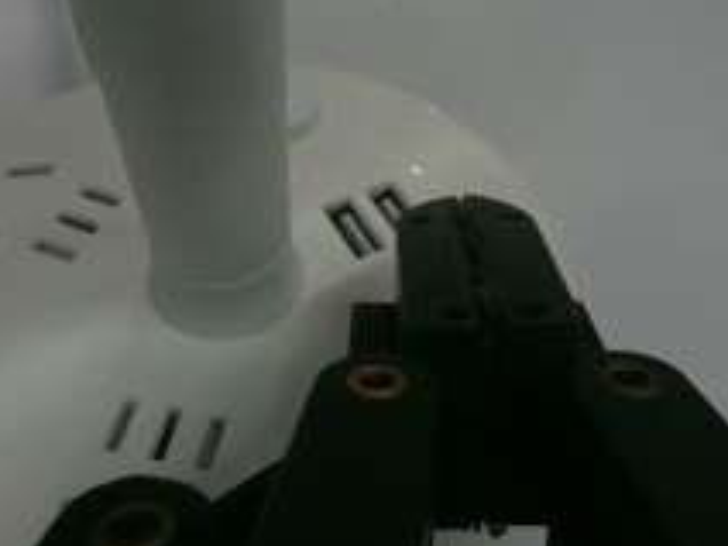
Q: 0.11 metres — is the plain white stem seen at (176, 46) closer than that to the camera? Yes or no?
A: Yes
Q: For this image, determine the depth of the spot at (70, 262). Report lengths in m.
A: It's 0.121 metres away.
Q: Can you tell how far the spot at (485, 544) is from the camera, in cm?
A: Roughly 8.4 centimetres.
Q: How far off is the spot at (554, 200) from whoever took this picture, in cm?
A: Maybe 17.5 centimetres.
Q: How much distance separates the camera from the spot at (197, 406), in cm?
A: That's 10.8 centimetres.
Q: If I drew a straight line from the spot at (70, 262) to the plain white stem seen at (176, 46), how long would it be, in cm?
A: It comes to 5.8 centimetres.
